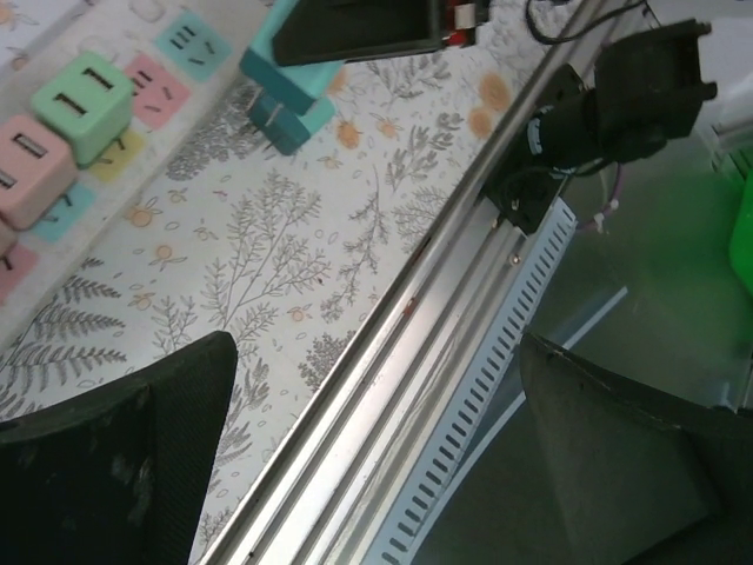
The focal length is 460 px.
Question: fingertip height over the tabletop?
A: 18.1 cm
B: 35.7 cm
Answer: A

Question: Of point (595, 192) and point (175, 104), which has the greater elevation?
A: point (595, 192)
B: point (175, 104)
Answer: B

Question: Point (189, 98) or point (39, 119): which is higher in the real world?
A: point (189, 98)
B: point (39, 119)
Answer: B

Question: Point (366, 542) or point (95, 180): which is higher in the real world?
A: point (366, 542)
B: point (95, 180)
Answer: B

